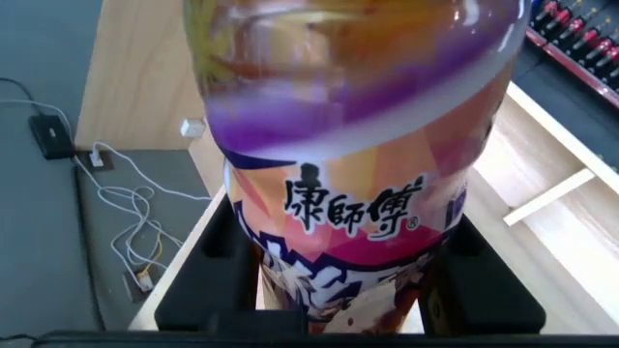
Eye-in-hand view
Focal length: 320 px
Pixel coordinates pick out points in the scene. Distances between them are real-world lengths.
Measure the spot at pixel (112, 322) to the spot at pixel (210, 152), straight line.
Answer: around 0.757m
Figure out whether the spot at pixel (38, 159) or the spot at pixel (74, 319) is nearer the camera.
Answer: the spot at pixel (74, 319)
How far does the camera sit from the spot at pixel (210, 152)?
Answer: around 1.461m
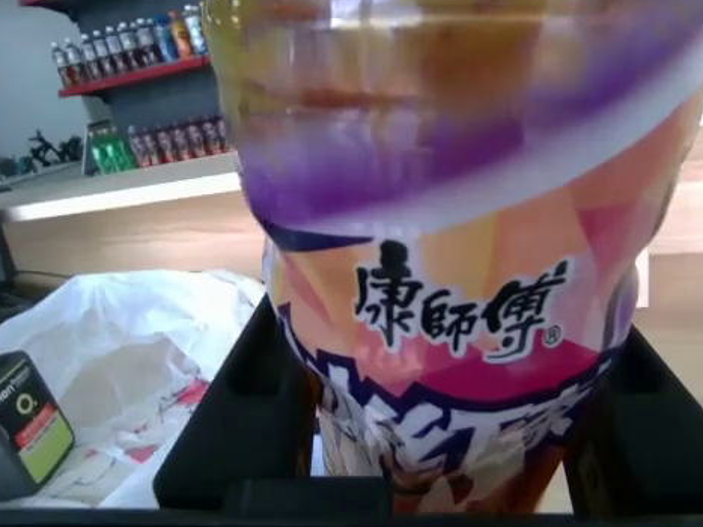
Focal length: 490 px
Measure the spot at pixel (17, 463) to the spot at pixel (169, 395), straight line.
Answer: around 0.113m
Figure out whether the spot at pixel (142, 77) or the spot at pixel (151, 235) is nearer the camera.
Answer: the spot at pixel (151, 235)
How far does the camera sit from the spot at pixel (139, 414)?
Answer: around 0.443m
